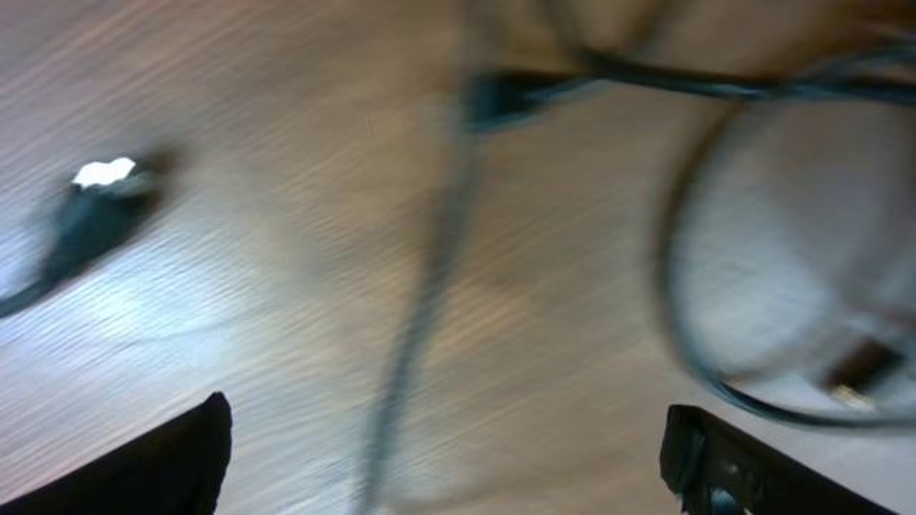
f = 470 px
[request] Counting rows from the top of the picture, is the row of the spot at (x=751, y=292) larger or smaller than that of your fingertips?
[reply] Smaller.
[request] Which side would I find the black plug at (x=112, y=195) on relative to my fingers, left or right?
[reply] Left.
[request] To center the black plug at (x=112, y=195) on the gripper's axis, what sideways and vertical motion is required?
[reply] 4.3 in to the left, 1.1 in up.
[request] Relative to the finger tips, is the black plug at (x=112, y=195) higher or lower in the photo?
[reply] Higher.
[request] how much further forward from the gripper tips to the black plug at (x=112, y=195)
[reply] 2.7 in.
